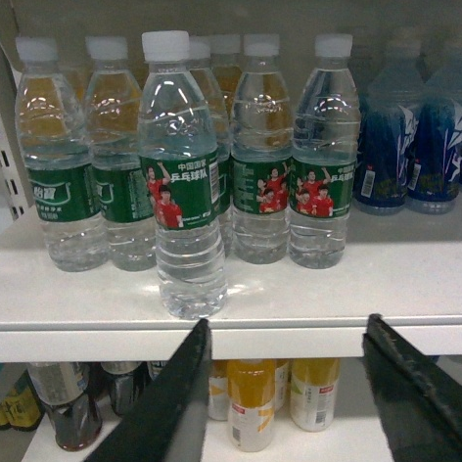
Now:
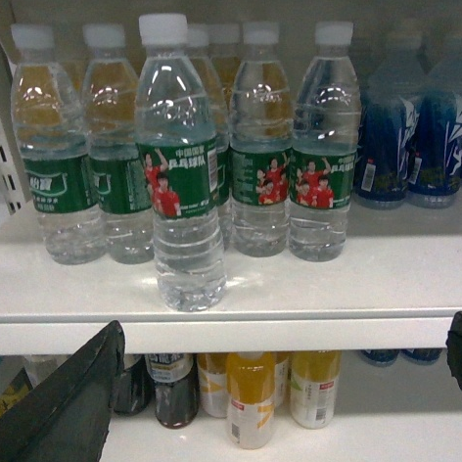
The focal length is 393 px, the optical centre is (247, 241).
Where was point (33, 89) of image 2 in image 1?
[37, 100]
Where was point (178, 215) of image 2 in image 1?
[180, 227]
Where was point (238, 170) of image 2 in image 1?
[239, 179]
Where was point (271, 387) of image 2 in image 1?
[272, 391]
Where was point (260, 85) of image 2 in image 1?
[261, 95]
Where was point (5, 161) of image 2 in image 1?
[8, 165]
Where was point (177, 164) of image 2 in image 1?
[179, 178]
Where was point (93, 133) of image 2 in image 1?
[95, 143]
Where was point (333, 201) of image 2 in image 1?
[332, 209]
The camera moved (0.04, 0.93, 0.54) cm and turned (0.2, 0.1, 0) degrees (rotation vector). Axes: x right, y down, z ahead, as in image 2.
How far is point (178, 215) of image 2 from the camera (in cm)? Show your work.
Same point in image 1: (180, 227)
Lens distortion: small
With the camera's turn undone = (180, 227) rotated by (-0.2, -0.1, 0) degrees = (179, 228)
Shift in y = 228 - 215 = 13 px
Pixels from centre = 228 - 241 = -13 px
Depth = (focal length · move down - pixels from centre · move ahead) / shift = (393 · 0.93 - (-13) · 0.54) / 13 = (365.49 - (-7.02)) / 13 = 372.51 / 13 = 28.7 cm
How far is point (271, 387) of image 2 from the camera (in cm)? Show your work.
Same point in image 1: (272, 391)
Lens distortion: small
With the camera's turn undone = (272, 391) rotated by (-0.2, -0.1, 0) degrees = (271, 393)
Shift in y = 393 - 387 = 6 px, too small to triangulate
Estimated depth ≈ 49.4 cm
